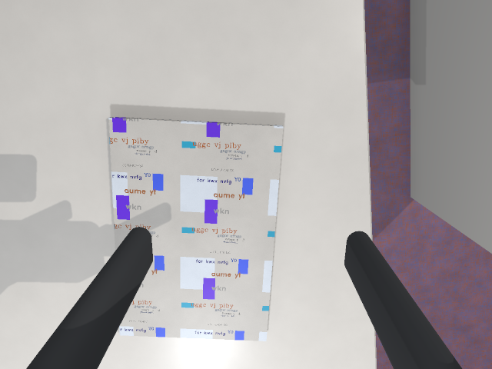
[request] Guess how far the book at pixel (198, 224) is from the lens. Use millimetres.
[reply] Its depth is about 370mm.
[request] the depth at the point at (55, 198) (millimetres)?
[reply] Looks like 372mm.
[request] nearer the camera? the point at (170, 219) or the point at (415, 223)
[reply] The point at (170, 219) is the nearer one.
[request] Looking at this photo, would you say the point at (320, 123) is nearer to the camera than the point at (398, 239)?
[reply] yes
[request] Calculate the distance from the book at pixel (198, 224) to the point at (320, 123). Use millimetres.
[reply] Just about 157mm.
